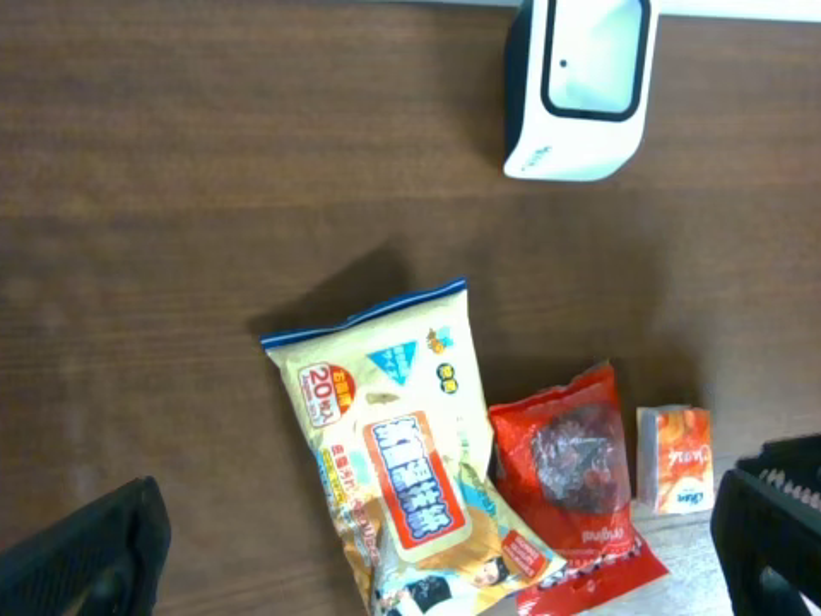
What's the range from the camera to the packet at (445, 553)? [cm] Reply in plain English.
In this image, the depth of the packet at (445, 553) is roughly 33.9 cm.
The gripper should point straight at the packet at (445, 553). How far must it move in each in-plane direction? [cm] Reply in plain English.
The alignment correction needed for the packet at (445, 553) in the end effector's frame is 0.1 cm right and 21.1 cm down.
